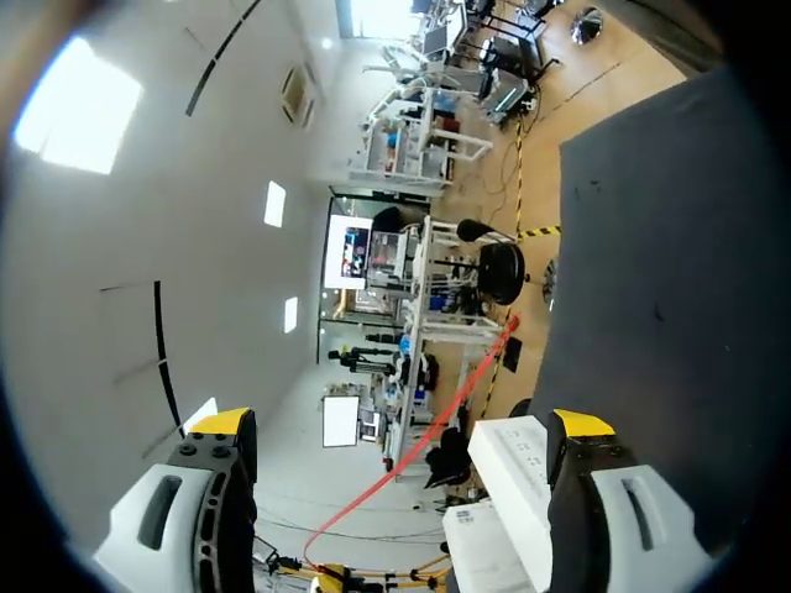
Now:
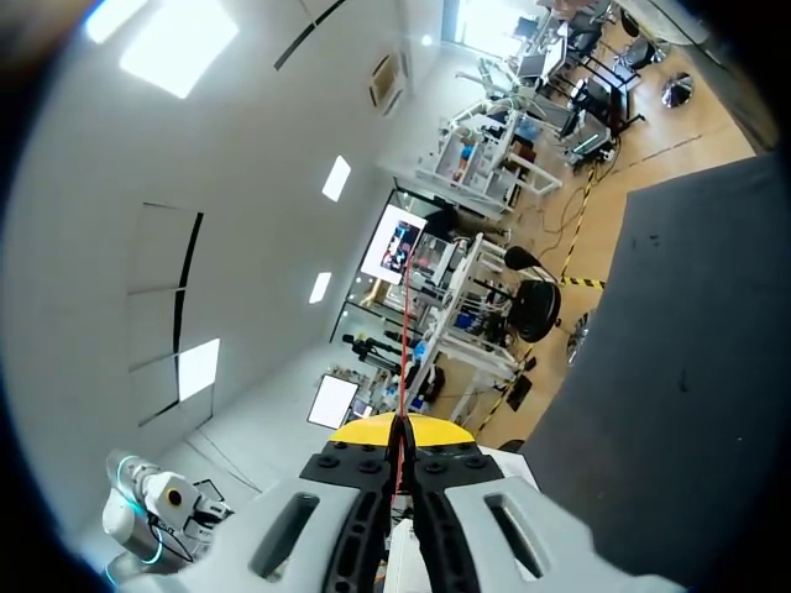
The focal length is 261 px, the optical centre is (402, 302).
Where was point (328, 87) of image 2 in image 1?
[242, 118]
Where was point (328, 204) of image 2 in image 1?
[272, 232]
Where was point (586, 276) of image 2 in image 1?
[540, 225]
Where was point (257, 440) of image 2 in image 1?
[284, 481]
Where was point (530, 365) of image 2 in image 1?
[514, 324]
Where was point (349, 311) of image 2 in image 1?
[325, 328]
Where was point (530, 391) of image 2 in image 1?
[522, 348]
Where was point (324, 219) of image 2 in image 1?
[272, 247]
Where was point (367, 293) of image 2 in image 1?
[337, 305]
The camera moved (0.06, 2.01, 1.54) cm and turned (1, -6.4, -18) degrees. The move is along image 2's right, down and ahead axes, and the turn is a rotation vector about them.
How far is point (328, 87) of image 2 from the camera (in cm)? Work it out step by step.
Match in image 1: (242, 118)
Lens distortion: too large to triangulate
Depth ≈ 189.7 cm
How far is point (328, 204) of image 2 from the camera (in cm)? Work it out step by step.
Match in image 1: (272, 232)
Lens distortion: too large to triangulate
Depth ≈ 345.9 cm
